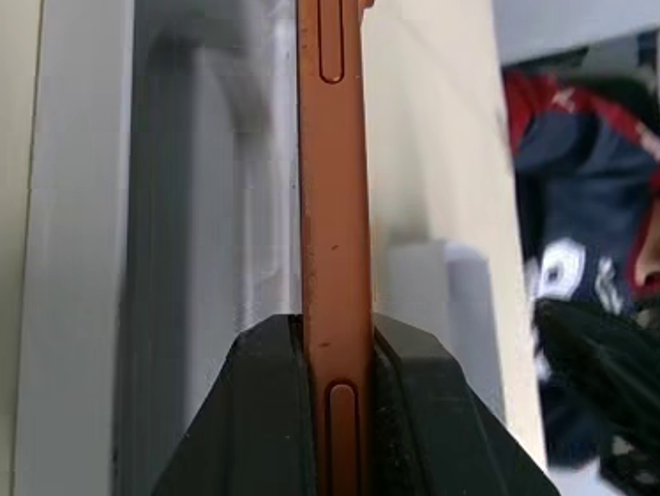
more distant: point <413, 92> or point <23, 304>: Point <413, 92>.
person position in the image: <650, 221>
